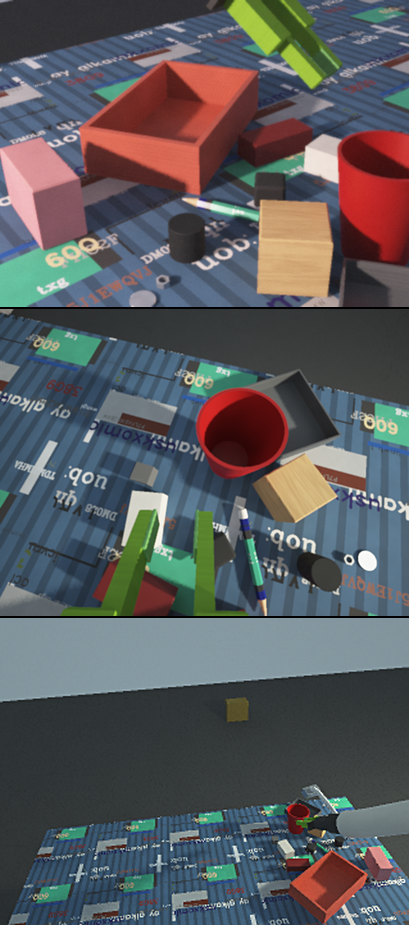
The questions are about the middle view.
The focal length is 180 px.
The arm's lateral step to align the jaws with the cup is six centimetres to the right.
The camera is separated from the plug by nineteen centimetres.
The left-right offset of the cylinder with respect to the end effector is thirteen centimetres to the right.
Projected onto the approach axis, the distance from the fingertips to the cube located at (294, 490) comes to six centimetres.
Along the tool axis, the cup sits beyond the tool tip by thirteen centimetres.
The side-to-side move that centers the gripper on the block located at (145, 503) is five centimetres to the left.
